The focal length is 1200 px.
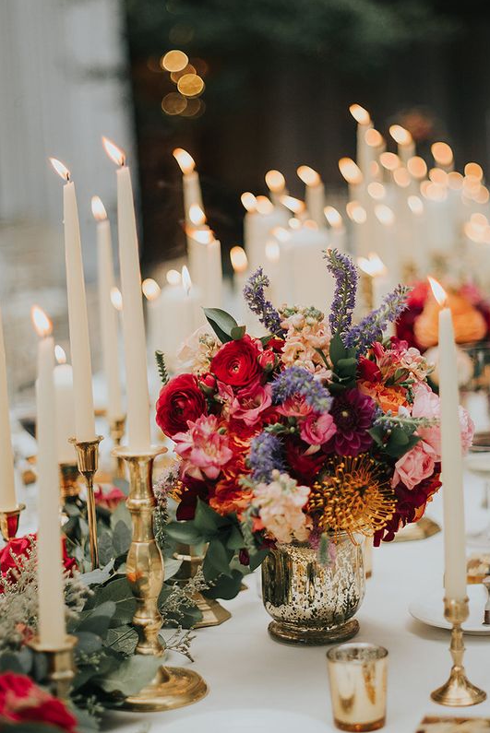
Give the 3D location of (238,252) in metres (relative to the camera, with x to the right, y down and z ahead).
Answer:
(-0.01, -0.17, 1.82)

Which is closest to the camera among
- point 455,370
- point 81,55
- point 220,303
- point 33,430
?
point 455,370

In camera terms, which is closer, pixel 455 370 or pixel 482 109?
pixel 455 370

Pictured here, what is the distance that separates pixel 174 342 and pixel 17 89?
752 centimetres

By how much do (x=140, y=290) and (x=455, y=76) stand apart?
12283mm

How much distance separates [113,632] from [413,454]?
35 centimetres

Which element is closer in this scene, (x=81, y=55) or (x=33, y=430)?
(x=33, y=430)

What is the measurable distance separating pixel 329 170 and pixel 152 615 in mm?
11850

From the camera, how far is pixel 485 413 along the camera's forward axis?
1.74m

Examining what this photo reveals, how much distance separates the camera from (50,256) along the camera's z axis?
7.55 metres

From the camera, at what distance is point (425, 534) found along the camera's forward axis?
174 cm

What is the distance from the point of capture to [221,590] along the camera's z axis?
1.33 m

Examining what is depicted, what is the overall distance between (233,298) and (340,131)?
944 cm

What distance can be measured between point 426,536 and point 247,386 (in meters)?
0.60

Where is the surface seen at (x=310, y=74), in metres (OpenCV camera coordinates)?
(0.69, -3.07, 12.67)

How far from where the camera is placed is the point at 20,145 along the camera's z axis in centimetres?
884

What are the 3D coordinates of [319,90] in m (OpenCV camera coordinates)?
(0.79, -2.91, 12.75)

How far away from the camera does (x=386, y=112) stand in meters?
12.9

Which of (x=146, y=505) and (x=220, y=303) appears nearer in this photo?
(x=146, y=505)

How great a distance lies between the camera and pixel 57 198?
8.75 m

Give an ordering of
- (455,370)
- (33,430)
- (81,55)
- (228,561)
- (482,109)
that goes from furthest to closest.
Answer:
1. (482,109)
2. (81,55)
3. (33,430)
4. (228,561)
5. (455,370)

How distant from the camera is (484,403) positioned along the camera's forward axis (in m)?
1.78

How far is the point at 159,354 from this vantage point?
1310mm
